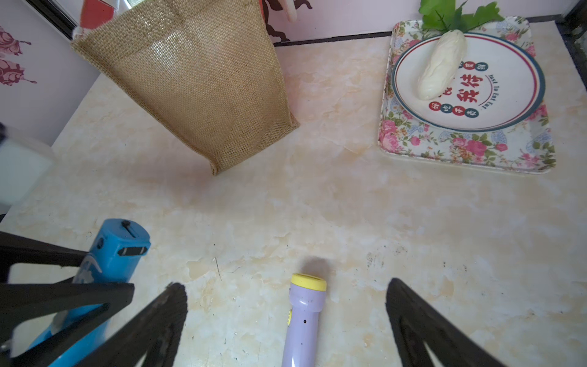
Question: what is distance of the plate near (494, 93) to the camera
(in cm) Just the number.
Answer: 32.6

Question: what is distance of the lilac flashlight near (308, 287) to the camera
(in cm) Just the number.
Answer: 24.8

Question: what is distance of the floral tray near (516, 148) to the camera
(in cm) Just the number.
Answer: 29.4

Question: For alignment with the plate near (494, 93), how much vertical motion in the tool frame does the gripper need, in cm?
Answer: up: 5.2

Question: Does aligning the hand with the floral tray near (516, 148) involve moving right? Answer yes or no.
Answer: yes

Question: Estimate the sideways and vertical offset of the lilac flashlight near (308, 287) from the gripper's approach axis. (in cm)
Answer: right: 2.6 / down: 13.5

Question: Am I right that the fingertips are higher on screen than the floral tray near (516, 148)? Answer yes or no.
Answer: no

